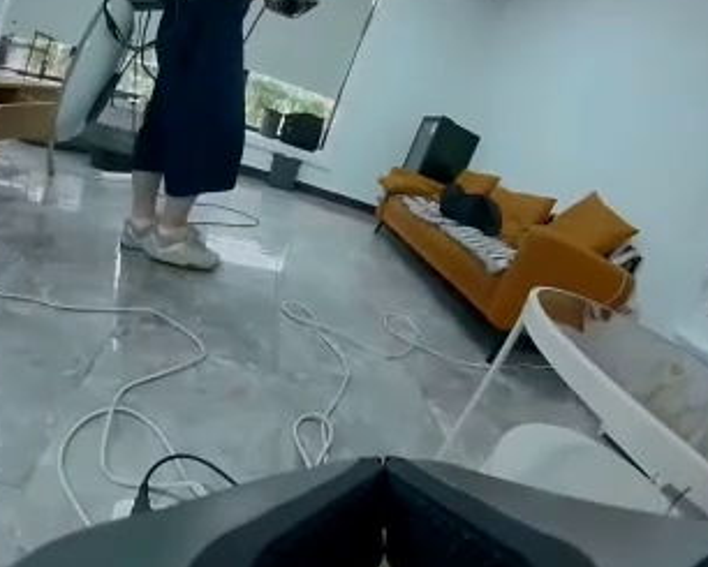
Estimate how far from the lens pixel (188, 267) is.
110.9 centimetres.
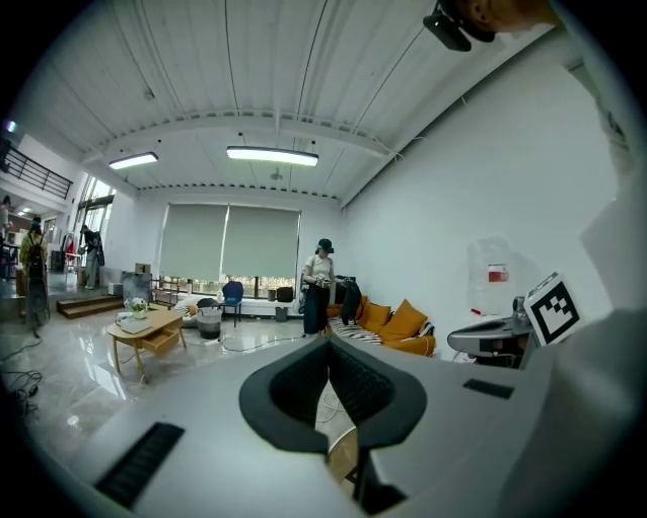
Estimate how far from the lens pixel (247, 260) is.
316.0 centimetres.
